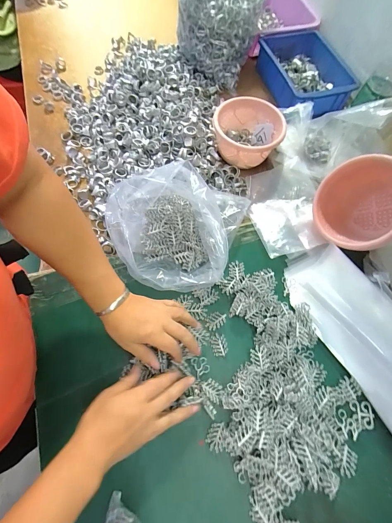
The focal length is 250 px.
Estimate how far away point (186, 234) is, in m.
0.349
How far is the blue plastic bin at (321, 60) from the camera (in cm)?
66.4
